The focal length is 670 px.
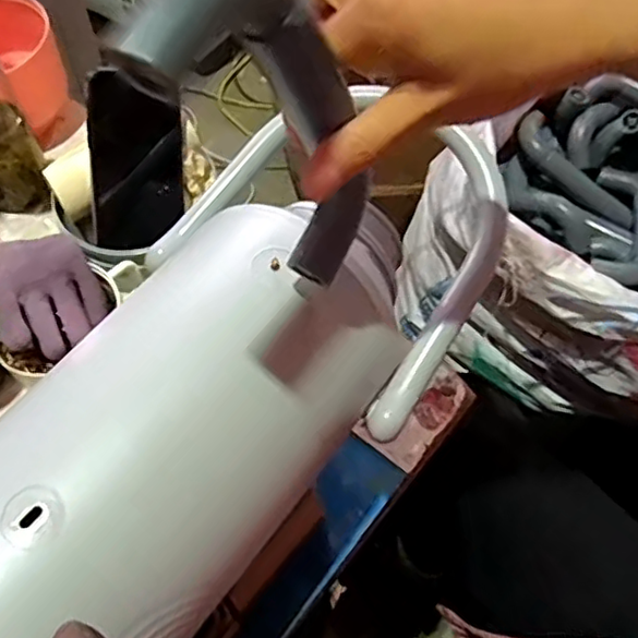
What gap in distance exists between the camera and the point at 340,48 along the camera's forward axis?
0.265 metres

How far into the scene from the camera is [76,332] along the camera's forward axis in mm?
533

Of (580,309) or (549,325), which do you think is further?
(549,325)

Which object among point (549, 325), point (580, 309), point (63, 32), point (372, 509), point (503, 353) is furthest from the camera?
point (63, 32)

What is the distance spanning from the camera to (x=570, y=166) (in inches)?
30.40

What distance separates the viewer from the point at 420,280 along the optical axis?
92.6 cm

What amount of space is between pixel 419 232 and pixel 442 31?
705mm

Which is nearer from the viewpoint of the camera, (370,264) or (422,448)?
(370,264)

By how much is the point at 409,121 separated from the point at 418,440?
0.351 m

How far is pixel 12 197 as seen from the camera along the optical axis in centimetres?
66.3

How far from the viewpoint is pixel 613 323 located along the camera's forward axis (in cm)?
67.8

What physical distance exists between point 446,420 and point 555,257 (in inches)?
8.49

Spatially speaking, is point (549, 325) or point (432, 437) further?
point (549, 325)

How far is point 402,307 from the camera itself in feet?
3.241

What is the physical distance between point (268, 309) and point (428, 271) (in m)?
0.568

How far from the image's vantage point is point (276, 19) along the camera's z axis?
21.6cm

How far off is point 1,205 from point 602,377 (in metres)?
0.656

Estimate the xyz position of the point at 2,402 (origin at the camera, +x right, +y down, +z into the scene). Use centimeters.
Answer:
(-27.6, 7.3, 57.3)

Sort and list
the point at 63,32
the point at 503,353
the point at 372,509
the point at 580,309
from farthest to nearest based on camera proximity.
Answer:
the point at 63,32 > the point at 503,353 > the point at 580,309 > the point at 372,509

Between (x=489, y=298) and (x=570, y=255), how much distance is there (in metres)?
0.137

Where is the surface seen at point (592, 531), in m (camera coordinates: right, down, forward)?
(0.237, 0.184, 0.629)

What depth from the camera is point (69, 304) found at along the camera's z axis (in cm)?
55.0

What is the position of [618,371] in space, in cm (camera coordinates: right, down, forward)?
(30.5, 5.1, 72.8)
